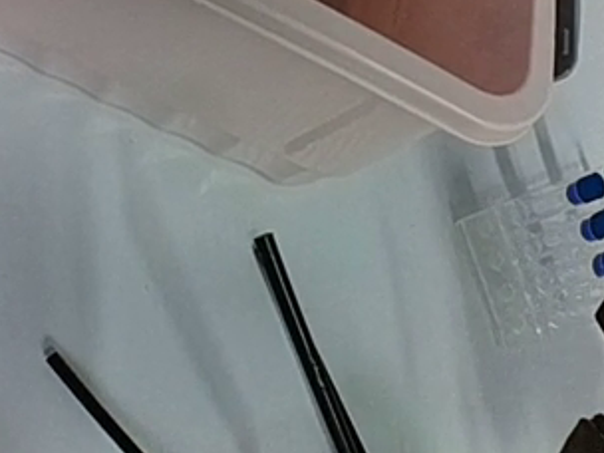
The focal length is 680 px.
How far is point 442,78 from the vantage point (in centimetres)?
19.0

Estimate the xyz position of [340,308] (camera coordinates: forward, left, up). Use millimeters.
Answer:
(323, -18, -40)

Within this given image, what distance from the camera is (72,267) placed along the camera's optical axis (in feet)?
0.898

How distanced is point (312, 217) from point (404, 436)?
0.117m

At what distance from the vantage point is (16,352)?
25.5cm

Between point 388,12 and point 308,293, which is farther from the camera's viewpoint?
point 388,12

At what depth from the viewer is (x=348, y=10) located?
1.215 ft

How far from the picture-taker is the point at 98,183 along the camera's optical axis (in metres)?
0.288

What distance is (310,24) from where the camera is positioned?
17.6 centimetres

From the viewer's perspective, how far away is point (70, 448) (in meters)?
0.254

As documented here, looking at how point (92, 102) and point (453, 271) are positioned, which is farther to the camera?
point (453, 271)

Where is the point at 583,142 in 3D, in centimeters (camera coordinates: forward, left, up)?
(43.4, -19.3, 5.3)

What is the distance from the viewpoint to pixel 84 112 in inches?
11.50

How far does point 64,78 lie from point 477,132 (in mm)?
185

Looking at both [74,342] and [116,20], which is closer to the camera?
[116,20]

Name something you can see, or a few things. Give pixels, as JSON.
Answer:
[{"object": "black wire ring stand", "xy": [302, 342]}]

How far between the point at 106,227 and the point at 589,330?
0.950 ft

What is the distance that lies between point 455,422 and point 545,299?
97 millimetres
